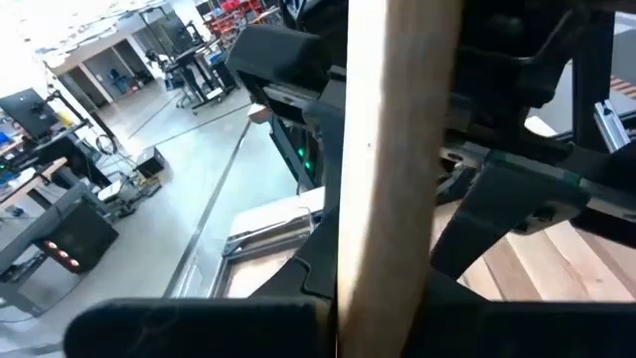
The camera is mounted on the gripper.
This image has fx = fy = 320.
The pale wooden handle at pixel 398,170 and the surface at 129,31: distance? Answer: Straight line: 6.10 metres.
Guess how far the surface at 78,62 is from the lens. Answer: It's about 4.62 metres away.
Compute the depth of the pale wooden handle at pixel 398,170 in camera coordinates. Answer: The camera is 0.05 metres from the pale wooden handle at pixel 398,170.
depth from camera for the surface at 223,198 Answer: Close to 3.05 metres.
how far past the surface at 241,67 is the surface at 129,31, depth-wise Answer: by 4.75 metres
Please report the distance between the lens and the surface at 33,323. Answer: About 2.63 metres from the camera.
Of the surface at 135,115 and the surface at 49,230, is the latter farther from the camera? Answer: no
